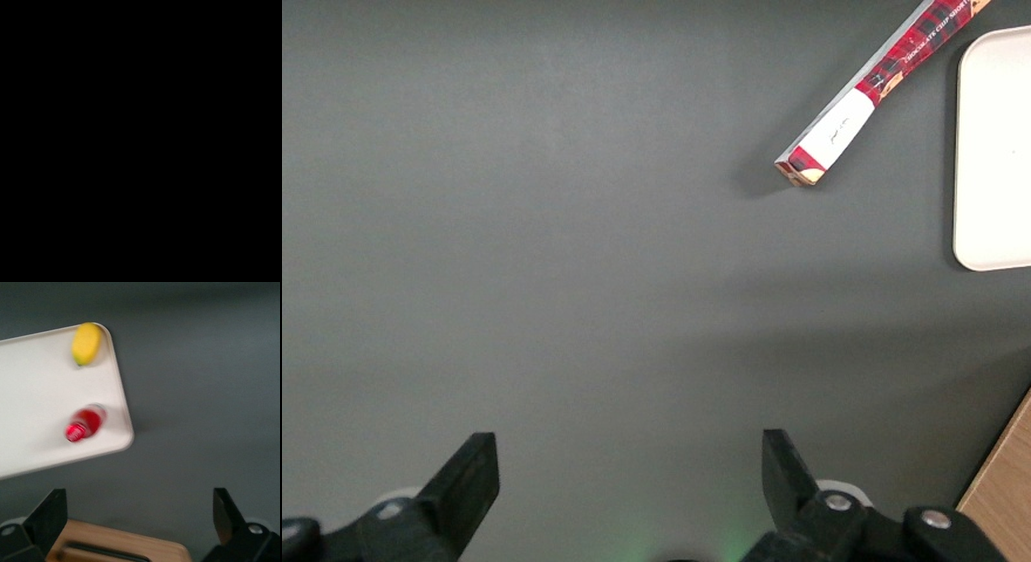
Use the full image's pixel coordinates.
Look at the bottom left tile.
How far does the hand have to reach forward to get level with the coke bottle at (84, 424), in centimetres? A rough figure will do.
25 centimetres

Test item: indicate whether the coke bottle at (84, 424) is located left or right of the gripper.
left

